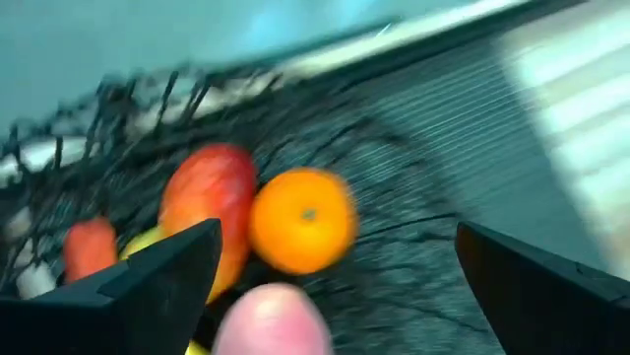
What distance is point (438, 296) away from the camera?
29.5 cm

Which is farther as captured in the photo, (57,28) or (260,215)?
(57,28)

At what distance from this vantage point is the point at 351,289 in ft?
0.93

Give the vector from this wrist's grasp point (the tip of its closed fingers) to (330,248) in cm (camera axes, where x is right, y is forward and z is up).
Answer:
(0.0, 12.7, -3.2)

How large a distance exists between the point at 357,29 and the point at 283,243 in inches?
9.04

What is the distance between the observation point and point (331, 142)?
0.989 ft

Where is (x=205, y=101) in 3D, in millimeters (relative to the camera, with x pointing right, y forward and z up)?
(-102, 292, 72)

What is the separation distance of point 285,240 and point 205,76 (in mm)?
174

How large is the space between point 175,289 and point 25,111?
30.4cm

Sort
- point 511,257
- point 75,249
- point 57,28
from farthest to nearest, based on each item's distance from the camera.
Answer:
1. point 57,28
2. point 75,249
3. point 511,257

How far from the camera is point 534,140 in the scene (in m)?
0.34

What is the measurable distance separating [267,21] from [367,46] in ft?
0.34

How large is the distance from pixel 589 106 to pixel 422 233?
0.25 metres

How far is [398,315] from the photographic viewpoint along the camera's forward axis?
0.941 ft

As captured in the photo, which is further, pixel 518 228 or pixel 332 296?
pixel 518 228

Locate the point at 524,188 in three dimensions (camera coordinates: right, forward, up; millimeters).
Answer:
(213, 325, -9)

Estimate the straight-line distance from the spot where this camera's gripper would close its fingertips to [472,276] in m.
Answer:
0.04

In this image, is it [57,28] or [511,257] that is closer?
[511,257]

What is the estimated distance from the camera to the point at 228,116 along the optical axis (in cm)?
29.1

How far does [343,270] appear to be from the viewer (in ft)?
0.94

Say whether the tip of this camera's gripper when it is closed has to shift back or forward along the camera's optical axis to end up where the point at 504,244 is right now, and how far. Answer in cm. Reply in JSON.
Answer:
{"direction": "back", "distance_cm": 2.5}

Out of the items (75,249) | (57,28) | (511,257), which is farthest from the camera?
(57,28)

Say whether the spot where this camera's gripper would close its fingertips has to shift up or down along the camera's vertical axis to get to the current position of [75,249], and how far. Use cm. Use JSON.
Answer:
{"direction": "down", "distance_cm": 3.4}

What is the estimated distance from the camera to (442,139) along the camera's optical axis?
1.050 ft

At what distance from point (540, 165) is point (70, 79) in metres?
0.47

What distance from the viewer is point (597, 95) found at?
35.6 cm

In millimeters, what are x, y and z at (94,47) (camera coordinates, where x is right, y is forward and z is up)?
(-204, 288, 121)
